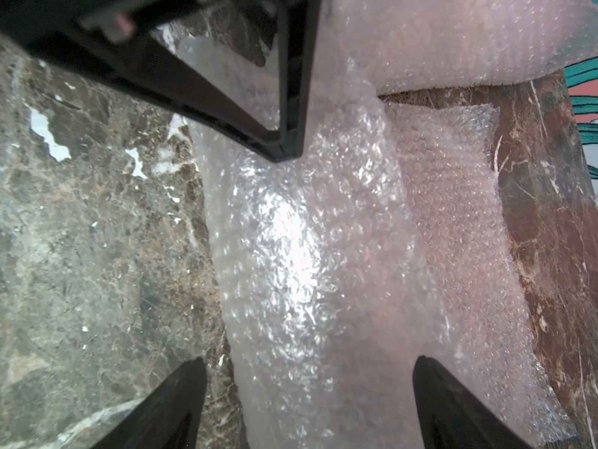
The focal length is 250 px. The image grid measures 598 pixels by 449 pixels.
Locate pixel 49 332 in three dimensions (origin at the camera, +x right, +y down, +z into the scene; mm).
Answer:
(-127, 52, 131)

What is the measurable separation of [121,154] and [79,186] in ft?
0.090

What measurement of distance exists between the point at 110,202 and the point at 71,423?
0.353ft

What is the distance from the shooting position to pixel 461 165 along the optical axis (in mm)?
255

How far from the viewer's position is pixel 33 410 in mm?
123

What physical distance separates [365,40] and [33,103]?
19.3 cm

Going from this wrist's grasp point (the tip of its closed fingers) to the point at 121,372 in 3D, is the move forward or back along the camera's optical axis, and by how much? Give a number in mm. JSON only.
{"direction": "forward", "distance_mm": 43}

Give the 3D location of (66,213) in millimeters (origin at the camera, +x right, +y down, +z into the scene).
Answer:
(-128, -6, 142)

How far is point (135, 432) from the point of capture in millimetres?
62

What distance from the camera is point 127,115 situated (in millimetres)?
161

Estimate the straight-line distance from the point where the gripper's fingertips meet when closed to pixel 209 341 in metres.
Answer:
0.083

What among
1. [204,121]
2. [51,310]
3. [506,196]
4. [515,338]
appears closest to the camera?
[204,121]

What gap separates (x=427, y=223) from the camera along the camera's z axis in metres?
0.224

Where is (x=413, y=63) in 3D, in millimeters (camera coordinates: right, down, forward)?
(79, -103, 172)

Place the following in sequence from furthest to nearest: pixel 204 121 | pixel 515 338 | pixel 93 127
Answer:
1. pixel 515 338
2. pixel 93 127
3. pixel 204 121

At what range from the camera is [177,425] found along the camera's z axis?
0.260ft

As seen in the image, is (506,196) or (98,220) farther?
(506,196)

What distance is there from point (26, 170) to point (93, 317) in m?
0.083

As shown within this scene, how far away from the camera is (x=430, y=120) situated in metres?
0.251

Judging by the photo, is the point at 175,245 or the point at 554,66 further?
the point at 554,66

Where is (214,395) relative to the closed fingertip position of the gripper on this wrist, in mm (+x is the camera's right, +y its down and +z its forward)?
(-53, 42, 54)

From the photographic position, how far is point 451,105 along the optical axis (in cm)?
26.7

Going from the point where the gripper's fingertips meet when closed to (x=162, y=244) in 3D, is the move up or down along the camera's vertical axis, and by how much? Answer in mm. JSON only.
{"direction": "up", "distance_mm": 41}

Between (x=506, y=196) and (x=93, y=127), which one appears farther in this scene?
(x=506, y=196)

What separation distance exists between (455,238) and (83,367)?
0.286 m

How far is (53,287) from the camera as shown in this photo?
0.442 ft

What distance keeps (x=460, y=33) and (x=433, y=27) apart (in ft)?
0.094
